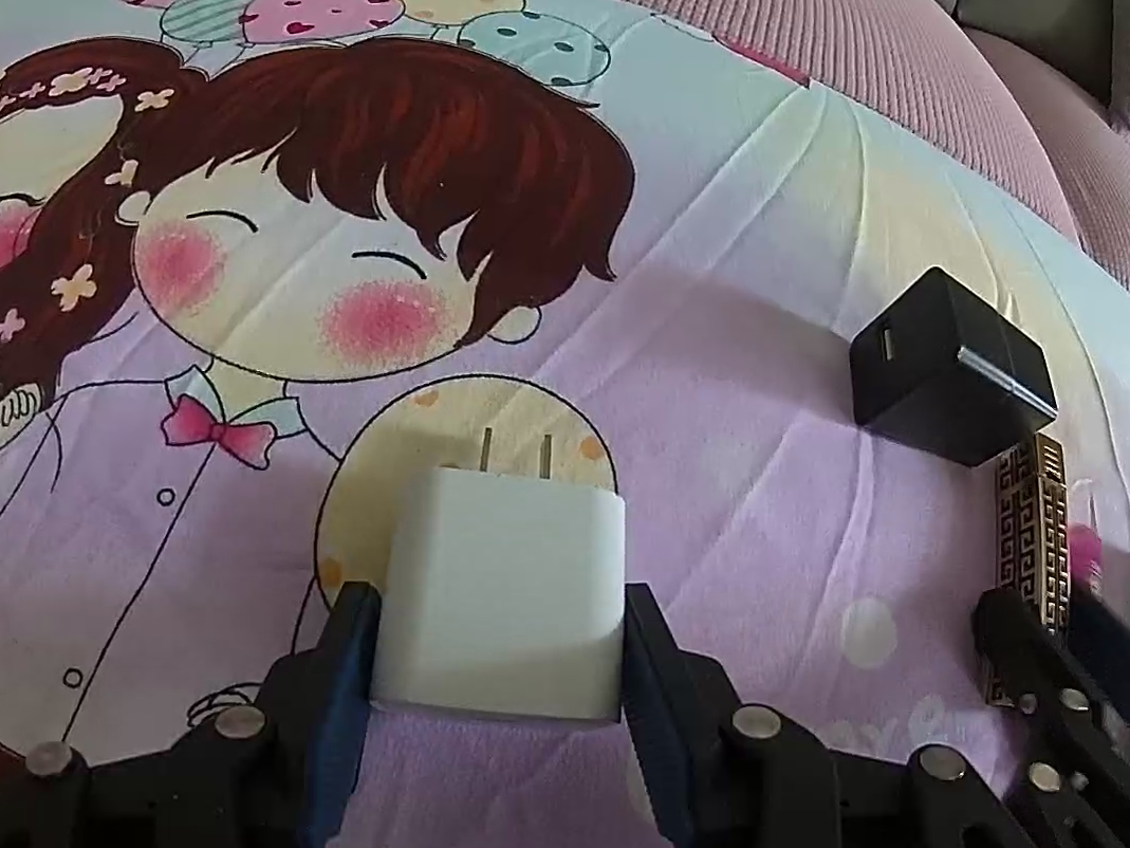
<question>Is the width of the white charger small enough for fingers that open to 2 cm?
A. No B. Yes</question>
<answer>A</answer>
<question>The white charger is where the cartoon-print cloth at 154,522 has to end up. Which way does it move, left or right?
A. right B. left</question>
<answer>A</answer>
